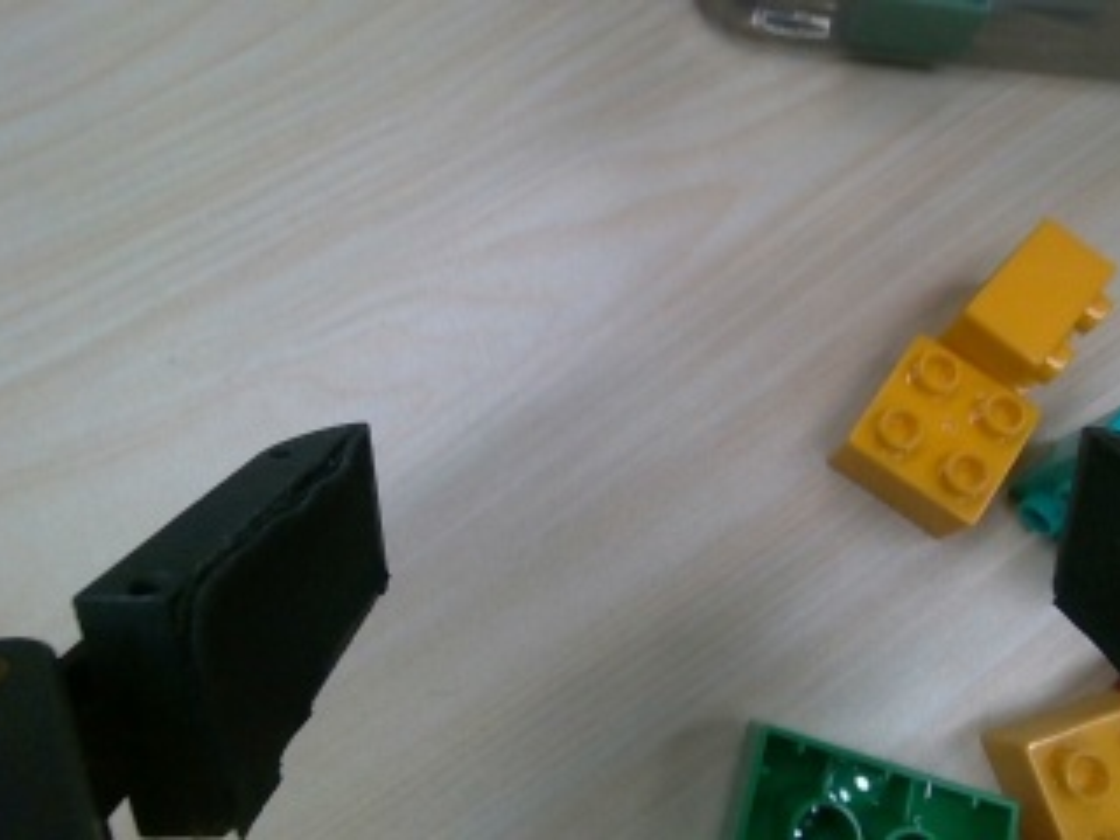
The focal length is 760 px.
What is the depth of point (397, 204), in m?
0.201
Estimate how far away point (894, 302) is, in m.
0.194
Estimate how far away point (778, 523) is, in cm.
17.6
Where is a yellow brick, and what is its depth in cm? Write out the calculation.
Position in the image: (936, 439)
Endpoints: (893, 507), (982, 373)
Span in the image = √((982 - 893)² + (507 - 373)²) = 161 px
Actual span ≈ 3.5 cm
Depth = focal length × actual span / span in the image = 760 × 3.5 / 161 = 16.5 cm
